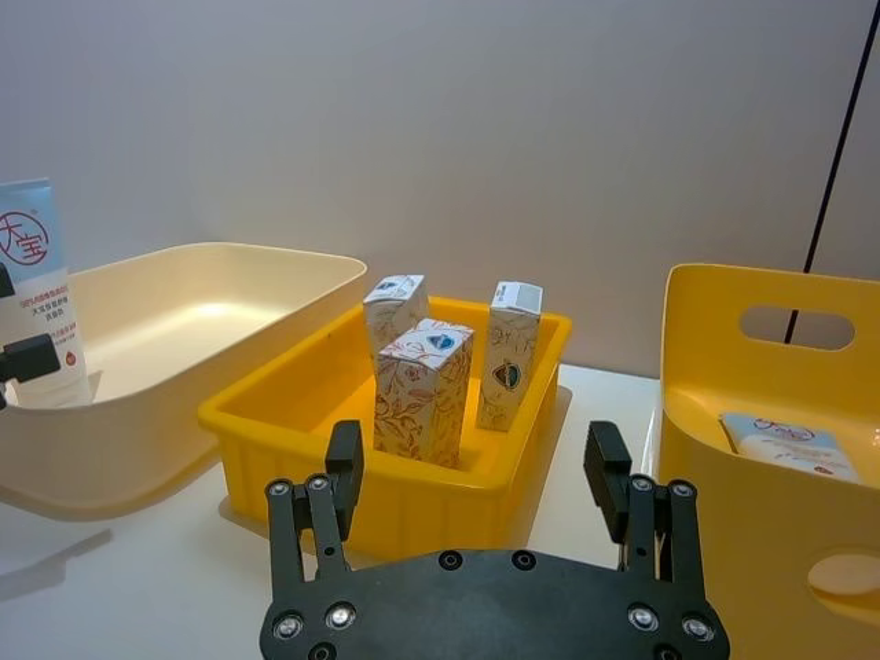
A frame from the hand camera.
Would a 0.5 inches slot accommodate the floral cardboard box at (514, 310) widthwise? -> No
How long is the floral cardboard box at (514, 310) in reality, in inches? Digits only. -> 4.4
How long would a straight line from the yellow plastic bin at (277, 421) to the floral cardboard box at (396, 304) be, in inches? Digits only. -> 4.4
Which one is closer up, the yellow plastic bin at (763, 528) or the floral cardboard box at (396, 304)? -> yellow plastic bin
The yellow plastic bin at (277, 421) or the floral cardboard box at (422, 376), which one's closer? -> floral cardboard box
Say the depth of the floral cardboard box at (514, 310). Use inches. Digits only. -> 14.5
